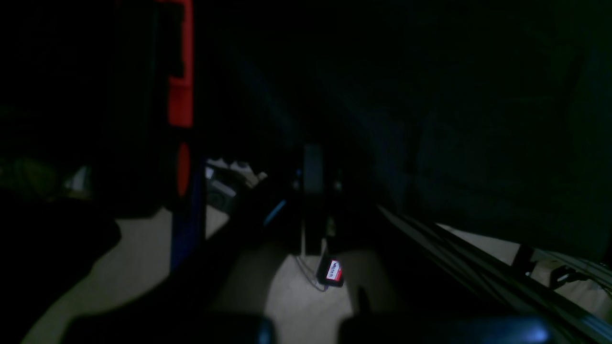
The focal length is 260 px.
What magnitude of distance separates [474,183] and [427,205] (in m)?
0.036

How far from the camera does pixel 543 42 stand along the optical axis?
6.22 inches

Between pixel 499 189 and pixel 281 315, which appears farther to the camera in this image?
pixel 281 315

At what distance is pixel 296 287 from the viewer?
0.991m

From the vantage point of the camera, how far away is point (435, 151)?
159 millimetres

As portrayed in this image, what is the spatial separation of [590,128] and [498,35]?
4.03 inches

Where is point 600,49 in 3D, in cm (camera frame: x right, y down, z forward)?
(19.2, -8.3, 16.7)

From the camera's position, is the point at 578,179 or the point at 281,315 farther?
the point at 281,315

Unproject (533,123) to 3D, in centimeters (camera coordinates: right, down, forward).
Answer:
(14.6, -3.3, 16.8)

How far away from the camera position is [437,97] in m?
0.152

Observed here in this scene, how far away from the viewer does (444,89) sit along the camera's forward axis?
0.152 metres

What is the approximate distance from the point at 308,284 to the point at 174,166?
0.994 m

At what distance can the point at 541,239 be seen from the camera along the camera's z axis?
0.192m

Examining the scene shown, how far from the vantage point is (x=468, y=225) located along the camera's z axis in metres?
0.176

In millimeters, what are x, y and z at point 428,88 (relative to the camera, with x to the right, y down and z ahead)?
(68, -50, 149)

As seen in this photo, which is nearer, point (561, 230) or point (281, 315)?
point (561, 230)

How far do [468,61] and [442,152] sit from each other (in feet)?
0.177

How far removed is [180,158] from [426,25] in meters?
0.144

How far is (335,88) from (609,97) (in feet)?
0.653

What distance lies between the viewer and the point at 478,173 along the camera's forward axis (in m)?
0.168

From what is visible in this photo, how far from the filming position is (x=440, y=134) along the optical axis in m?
0.157
